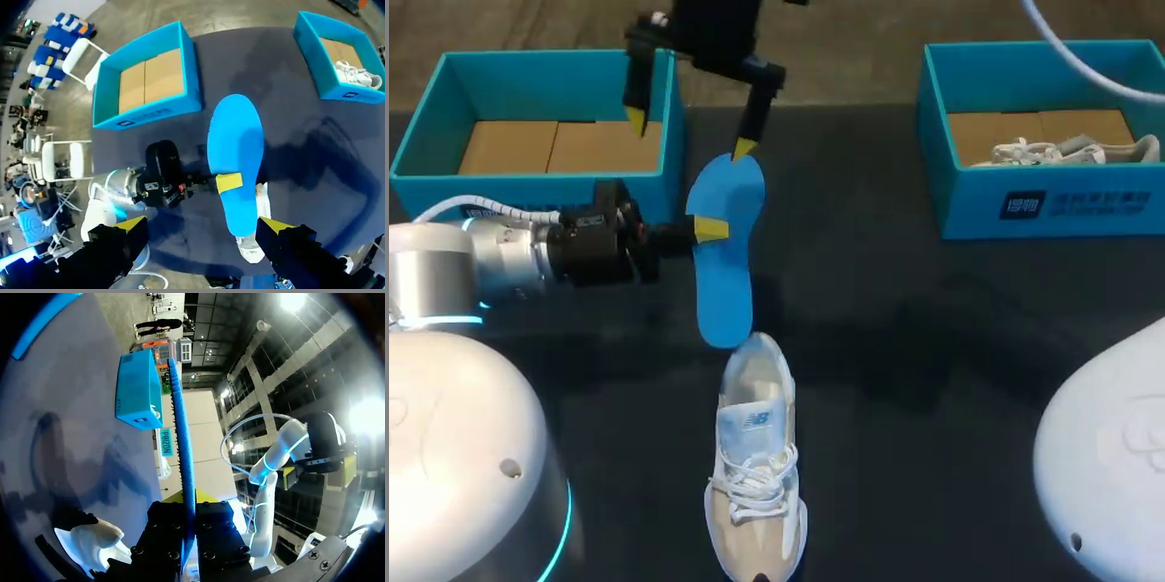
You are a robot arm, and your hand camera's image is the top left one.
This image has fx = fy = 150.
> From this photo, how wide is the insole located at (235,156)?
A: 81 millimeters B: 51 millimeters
A
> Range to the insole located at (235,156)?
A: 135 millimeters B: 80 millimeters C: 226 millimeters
C
